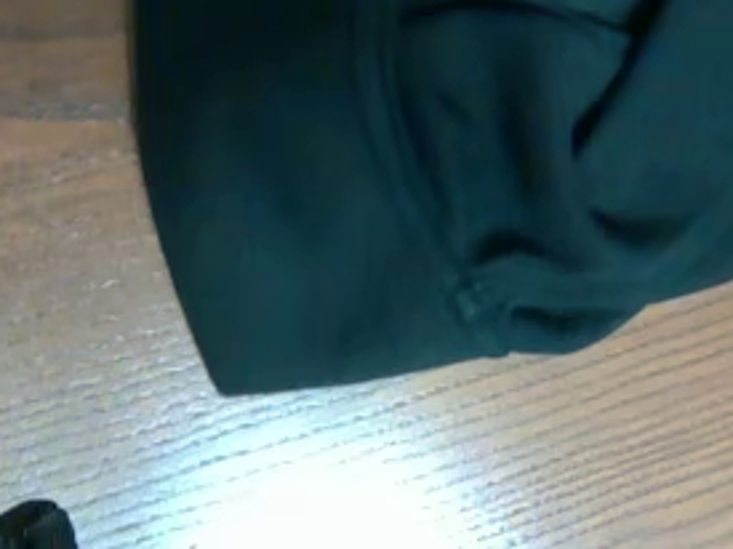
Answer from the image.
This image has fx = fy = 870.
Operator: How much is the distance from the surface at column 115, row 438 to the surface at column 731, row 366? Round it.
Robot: 17 cm
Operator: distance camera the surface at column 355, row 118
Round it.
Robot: 21 cm
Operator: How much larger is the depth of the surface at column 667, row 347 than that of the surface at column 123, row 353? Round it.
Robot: 3 cm
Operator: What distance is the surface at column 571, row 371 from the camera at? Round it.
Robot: 23 cm
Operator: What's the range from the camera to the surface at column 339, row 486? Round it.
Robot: 22 cm
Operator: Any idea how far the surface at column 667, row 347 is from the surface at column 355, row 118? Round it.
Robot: 11 cm
